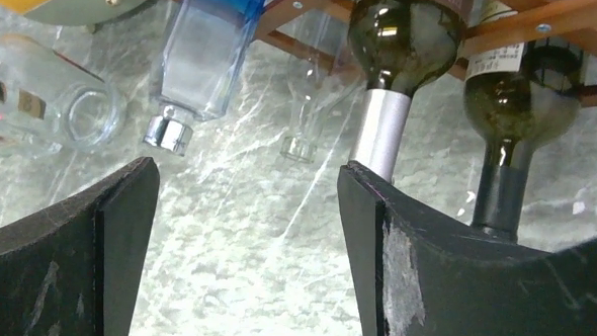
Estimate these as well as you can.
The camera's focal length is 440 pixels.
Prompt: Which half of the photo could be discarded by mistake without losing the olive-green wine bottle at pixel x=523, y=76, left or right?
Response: Left

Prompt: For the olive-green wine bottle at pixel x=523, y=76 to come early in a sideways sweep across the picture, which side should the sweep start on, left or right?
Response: Right

